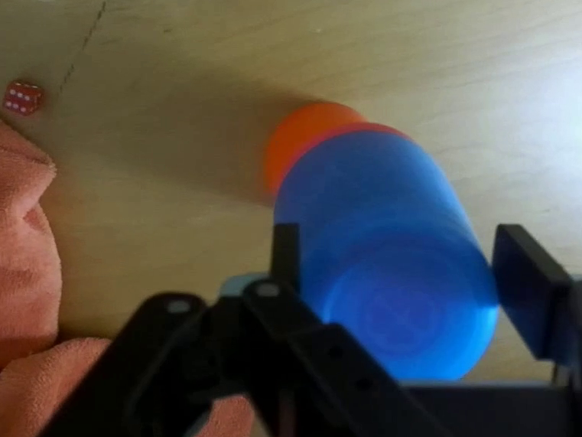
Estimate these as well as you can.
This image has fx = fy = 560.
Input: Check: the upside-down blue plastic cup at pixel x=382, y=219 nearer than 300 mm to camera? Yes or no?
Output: yes
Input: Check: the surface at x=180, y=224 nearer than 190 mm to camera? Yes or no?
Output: no
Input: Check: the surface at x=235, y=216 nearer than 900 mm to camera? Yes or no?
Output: yes
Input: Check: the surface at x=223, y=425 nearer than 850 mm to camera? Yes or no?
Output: yes
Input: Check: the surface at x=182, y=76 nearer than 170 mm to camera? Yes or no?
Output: no
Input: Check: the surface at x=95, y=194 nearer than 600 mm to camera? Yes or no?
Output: yes
